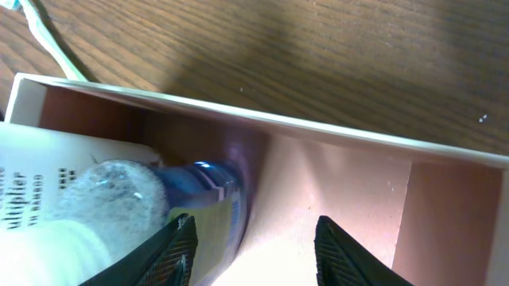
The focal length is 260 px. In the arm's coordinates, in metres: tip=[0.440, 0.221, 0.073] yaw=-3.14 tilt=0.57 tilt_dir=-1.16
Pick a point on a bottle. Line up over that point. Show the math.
Bottle: at (126, 197)
Spot straight below the gripper: (281, 205)
Offset right in the image ≈ -0.044 m
Offset up in the image ≈ 0.014 m
Image right, in the arm's axes = (cos(yaw), sin(yaw)) = (cos(-3.14), sin(-3.14)) = (-1.000, -0.002)
Image up, in the arm's axes = (-sin(yaw), cos(yaw)) = (0.002, -1.000)
Move = offset right * image right + offset up * image up = -0.044 * (-1.000, -0.002) + 0.014 * (0.002, -1.000) = (0.044, -0.014) m
Target = tip + move = (0.440, 0.221) + (0.044, -0.014) = (0.484, 0.207) m
Distance to move = sqrt(0.044^2 + (-0.014)^2) = 0.046 m
Lined up to begin with (within 0.02 m)? 0.046 >= 0.02, so no
